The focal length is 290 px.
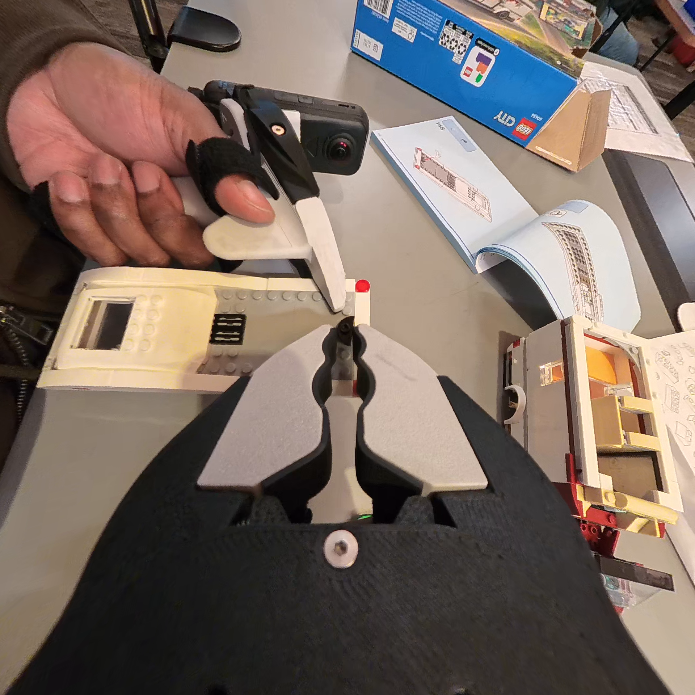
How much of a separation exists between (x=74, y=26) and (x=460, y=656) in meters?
0.255

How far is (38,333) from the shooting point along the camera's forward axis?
170 mm

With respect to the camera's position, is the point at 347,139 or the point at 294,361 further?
the point at 347,139

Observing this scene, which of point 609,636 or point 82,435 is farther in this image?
point 82,435

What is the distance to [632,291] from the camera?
300 mm

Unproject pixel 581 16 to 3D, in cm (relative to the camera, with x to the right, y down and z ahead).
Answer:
(29.6, -41.8, 36.8)

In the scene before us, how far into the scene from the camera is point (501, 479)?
0.213 ft

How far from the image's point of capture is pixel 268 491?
0.064m

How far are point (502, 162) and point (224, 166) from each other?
375mm

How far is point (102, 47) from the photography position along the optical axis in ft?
0.436

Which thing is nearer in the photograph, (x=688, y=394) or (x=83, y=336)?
(x=83, y=336)

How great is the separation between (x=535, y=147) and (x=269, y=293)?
43.7cm

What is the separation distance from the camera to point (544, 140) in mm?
394

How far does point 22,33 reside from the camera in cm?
12.8

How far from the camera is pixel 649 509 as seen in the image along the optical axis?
0.157 m

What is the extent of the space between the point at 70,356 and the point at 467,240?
1.039ft

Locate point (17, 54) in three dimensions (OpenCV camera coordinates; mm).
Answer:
(-144, -128, 127)

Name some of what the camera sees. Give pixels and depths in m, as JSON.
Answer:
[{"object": "half-built camper", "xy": [586, 421], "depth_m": 0.175}, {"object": "red stud", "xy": [362, 286], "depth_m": 0.159}]
